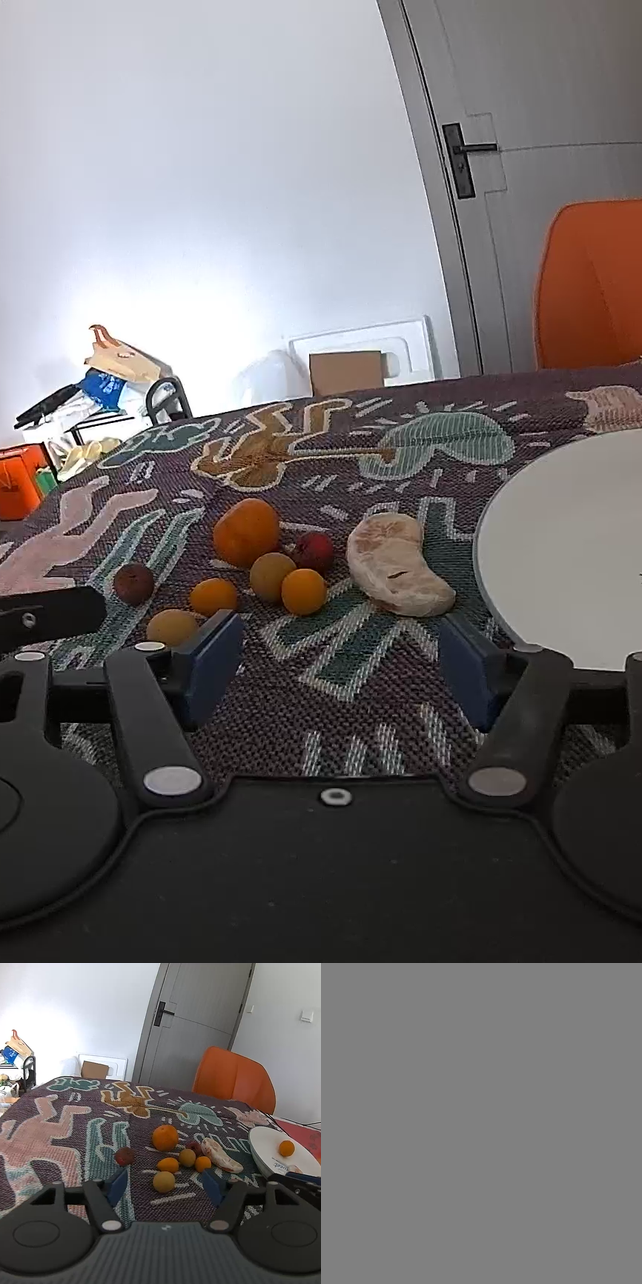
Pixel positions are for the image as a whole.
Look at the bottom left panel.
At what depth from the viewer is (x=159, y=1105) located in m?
0.41

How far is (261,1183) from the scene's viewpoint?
0.852 ft

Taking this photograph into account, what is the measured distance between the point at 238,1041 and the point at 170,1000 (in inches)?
29.48

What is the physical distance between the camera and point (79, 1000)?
4.022 ft

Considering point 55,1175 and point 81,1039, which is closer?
point 55,1175

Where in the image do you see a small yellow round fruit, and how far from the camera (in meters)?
(163, 1182), 0.209 meters

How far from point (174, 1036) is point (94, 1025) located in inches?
28.63

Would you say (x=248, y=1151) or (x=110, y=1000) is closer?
(x=248, y=1151)

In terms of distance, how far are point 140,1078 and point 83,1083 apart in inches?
51.18

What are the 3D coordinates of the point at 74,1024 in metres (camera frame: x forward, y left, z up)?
(1.334, 0.767, 0.880)

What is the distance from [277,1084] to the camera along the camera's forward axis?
3.508ft

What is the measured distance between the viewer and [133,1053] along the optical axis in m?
1.57

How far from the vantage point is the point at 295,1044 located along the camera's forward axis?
0.88 m

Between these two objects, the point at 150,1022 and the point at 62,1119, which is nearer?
the point at 62,1119

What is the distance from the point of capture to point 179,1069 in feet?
5.60

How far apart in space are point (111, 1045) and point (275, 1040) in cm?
136.0

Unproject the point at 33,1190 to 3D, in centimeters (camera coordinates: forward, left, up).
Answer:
(15.9, 14.3, -7.3)

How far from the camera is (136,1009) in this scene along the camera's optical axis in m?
1.37
